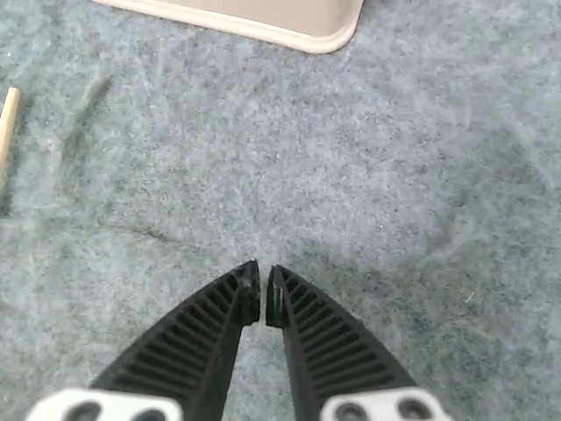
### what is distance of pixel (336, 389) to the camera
About 3.2in

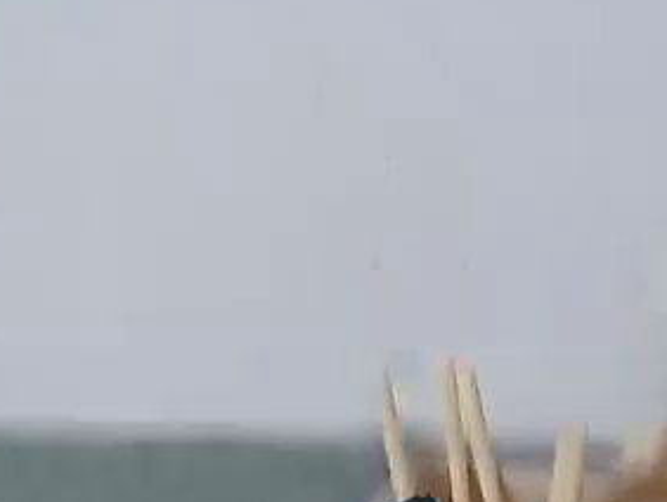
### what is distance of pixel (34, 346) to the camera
About 24.6in

